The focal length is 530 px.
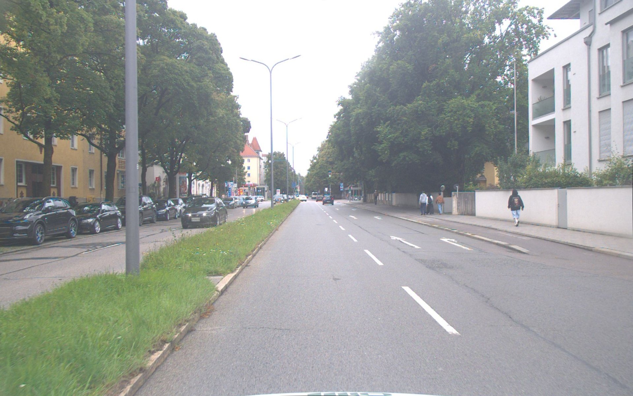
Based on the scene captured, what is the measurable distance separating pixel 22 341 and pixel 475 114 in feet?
125

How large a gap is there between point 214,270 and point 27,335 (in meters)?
5.16

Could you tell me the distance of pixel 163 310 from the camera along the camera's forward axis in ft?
17.4

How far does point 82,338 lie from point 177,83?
27.5 meters

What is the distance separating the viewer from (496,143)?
41.8 m

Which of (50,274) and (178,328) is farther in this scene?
(50,274)

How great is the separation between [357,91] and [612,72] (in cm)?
3011

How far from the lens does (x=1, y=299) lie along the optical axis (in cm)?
817

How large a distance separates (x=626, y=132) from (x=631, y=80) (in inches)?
81.7

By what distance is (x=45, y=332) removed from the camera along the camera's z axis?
4.31 m

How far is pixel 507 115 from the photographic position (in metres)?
40.6

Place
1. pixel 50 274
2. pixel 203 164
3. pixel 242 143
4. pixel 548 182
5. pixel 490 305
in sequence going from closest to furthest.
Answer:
pixel 490 305, pixel 50 274, pixel 548 182, pixel 203 164, pixel 242 143

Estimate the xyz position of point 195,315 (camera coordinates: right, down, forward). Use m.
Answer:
(-1.44, 1.31, 6.09)

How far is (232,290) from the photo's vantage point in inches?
340

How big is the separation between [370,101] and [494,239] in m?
28.2

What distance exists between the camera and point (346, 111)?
53.8m

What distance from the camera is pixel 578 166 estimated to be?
27751mm

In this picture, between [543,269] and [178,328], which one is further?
[543,269]

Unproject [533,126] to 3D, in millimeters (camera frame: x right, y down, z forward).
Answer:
(13281, -4078, 33288)

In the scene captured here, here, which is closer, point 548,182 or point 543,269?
point 543,269

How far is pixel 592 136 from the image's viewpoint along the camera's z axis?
26.3 metres

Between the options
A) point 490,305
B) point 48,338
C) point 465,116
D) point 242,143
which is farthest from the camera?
point 242,143

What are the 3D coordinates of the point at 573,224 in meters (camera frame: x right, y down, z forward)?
(10.12, 1.15, 21.40)
